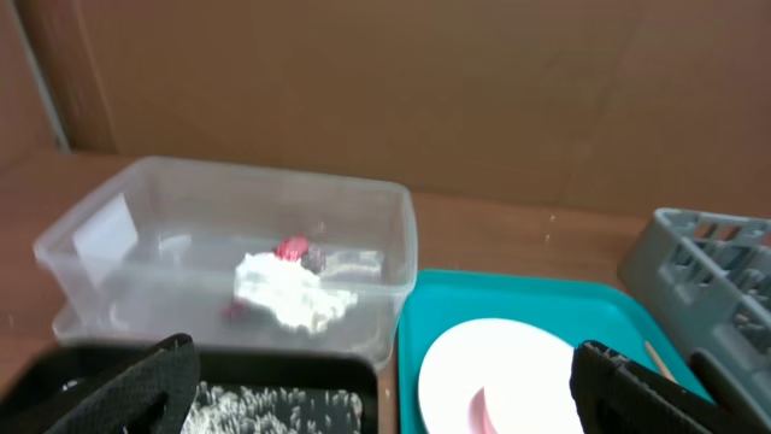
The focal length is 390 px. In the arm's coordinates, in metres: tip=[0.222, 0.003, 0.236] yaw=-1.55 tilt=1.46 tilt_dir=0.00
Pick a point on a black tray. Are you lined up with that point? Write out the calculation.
Black tray: at (258, 368)
Where the gripper would land if it went straight down: below the picture
Offset right in the picture: about -0.078 m
Offset up in the picture: about 0.151 m
Picture right, in the arm's axes = (cos(yaw), sin(yaw)) = (cos(-1.55), sin(-1.55)) = (0.021, -1.000)
Picture up, in the arm's axes = (-sin(yaw), cos(yaw)) = (1.000, 0.021)
Move = offset right * picture right + offset up * picture up = -0.078 * (0.021, -1.000) + 0.151 * (1.000, 0.021) = (0.149, 0.081) m
New position = tip + move = (0.222, 0.003) + (0.149, 0.081) = (0.371, 0.084) m
Distance to move = sqrt(0.149^2 + 0.081^2) = 0.170 m
Lined up (within 0.02 m)? 0.170 >= 0.02, so no
